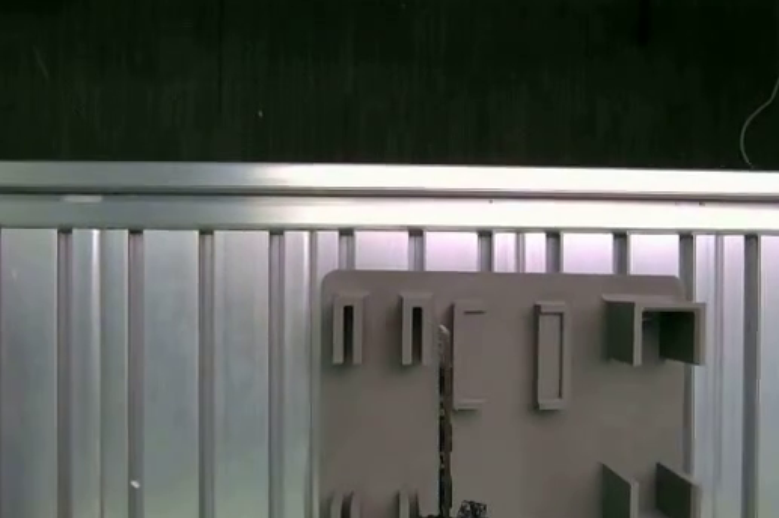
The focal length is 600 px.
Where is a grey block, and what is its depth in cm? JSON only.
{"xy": [653, 329], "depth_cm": 34.0}
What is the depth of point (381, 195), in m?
0.34
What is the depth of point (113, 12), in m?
1.10
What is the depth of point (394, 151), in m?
1.14
